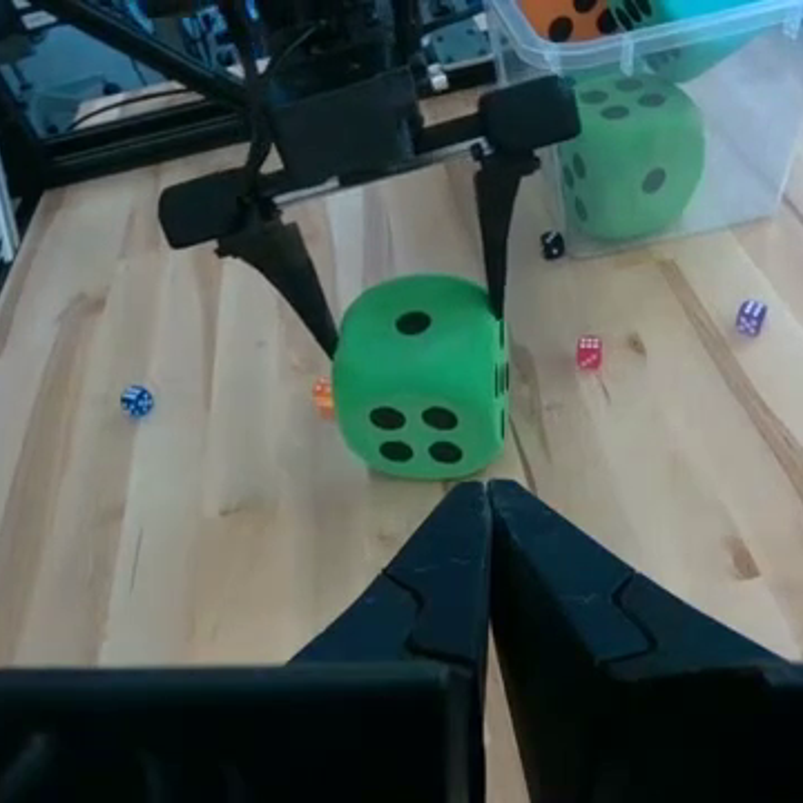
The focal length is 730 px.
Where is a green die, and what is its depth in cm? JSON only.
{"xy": [420, 358], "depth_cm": 33.1}
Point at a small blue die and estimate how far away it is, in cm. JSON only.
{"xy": [752, 311], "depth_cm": 41.2}
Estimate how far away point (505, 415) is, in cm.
37.2
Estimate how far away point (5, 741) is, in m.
0.034
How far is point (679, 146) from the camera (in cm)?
42.7
